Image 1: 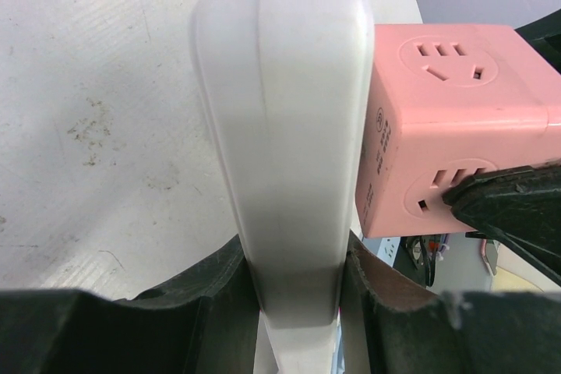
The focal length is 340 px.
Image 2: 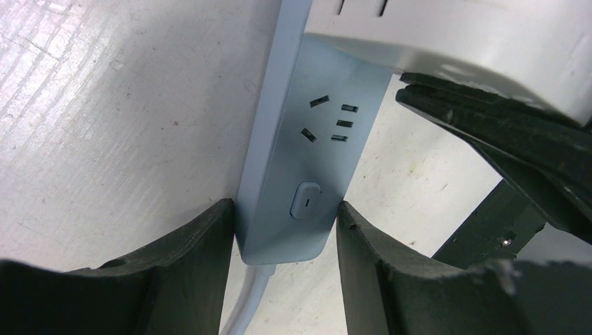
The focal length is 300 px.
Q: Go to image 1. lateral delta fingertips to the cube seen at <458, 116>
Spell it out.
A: right by four centimetres
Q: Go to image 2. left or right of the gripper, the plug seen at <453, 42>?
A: right
